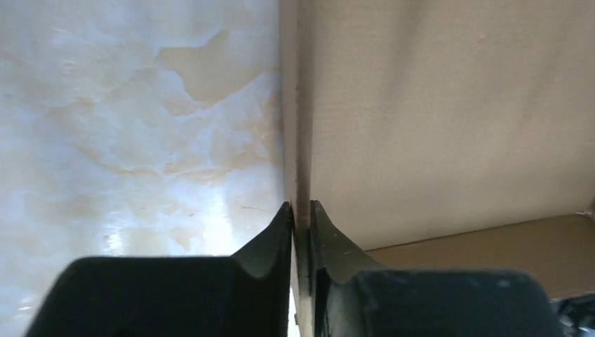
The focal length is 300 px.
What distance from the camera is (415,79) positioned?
15.8cm

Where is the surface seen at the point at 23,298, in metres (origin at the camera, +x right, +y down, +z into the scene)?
(-0.159, 0.074, 0.172)

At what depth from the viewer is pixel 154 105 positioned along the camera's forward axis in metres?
0.134

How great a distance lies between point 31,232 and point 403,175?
8.08 inches

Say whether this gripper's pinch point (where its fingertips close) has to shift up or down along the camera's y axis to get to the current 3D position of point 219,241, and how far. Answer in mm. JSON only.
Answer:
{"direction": "down", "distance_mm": 26}

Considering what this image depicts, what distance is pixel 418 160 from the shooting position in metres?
0.187

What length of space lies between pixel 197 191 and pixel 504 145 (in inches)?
7.62

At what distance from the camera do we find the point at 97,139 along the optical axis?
5.33 inches

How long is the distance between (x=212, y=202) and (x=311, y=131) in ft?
0.225

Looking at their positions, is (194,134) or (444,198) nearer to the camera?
(194,134)

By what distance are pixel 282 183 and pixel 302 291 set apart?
72mm

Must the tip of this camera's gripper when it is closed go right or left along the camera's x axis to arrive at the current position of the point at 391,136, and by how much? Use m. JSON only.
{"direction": "right", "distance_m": 0.051}

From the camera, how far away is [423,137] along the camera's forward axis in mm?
179

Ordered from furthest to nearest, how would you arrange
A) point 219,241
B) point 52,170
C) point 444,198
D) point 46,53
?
point 444,198 → point 219,241 → point 52,170 → point 46,53

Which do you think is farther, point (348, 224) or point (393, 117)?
point (348, 224)

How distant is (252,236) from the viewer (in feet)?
0.632

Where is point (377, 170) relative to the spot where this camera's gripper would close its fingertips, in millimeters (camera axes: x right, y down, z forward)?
(45, -18, 34)

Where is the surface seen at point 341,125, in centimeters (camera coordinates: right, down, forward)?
(2.1, -2.3, 16.2)

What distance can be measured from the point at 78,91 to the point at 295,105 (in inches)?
3.63

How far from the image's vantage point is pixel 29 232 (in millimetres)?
151

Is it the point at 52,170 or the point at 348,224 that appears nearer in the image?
the point at 52,170

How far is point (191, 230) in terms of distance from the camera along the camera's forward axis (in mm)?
178

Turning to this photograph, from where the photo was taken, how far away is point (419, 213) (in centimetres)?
21.1

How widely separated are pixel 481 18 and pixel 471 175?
0.328 ft

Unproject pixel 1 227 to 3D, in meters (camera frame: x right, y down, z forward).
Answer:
(-0.146, 0.028, 0.146)

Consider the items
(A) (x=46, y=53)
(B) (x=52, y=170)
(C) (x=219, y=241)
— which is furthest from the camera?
(C) (x=219, y=241)

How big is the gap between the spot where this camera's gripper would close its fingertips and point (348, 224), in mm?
63
